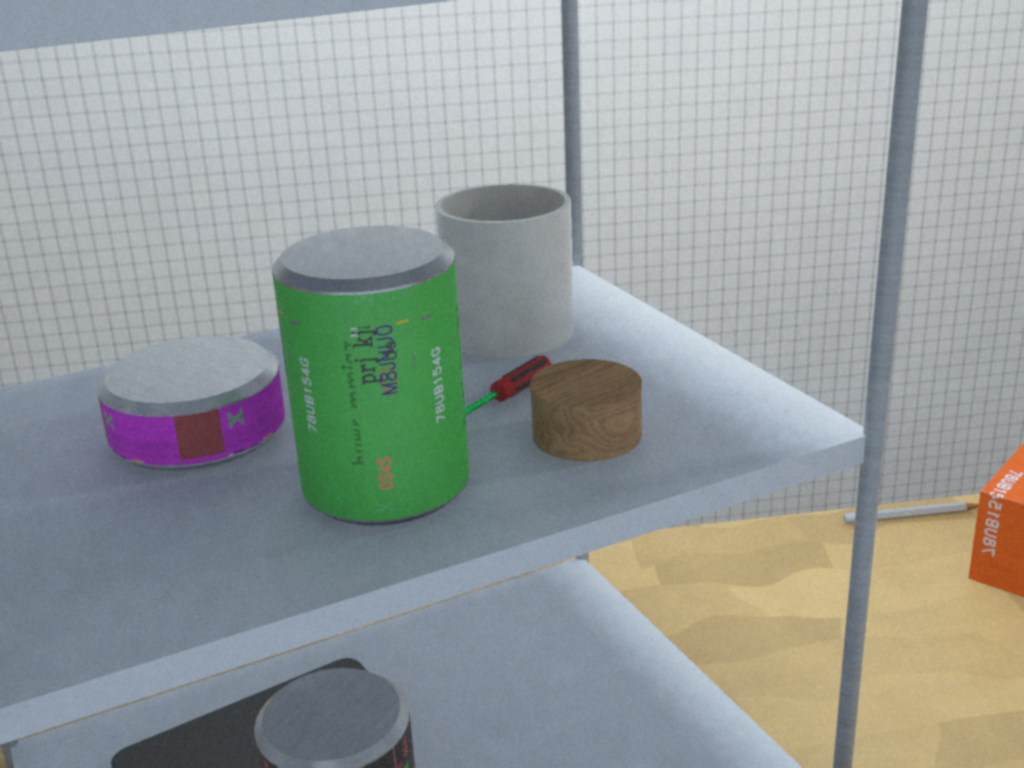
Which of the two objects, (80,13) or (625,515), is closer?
(80,13)

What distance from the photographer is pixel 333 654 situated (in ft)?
2.605

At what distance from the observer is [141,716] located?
747mm

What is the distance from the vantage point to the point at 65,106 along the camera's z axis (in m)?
0.994

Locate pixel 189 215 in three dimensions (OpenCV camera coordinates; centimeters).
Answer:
(-28.0, -14.6, 104.6)

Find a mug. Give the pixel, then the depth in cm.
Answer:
(510,267), 63.4 cm

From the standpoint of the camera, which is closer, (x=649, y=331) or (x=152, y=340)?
(x=649, y=331)

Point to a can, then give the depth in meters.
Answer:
[374,372], 0.471 meters

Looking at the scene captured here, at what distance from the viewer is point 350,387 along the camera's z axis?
0.474m

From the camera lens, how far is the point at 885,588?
858 millimetres

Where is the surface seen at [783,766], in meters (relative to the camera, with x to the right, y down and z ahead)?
(0.154, 0.217, 0.684)

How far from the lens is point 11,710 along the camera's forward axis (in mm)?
412

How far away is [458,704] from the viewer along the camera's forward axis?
2.440 feet

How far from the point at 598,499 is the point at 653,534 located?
0.429 m

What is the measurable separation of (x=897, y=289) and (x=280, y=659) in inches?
18.59

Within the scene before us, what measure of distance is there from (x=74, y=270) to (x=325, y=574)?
2.226 ft

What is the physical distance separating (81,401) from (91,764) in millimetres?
231

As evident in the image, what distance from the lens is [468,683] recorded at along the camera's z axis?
2.498 feet

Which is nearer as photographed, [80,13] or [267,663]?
[80,13]
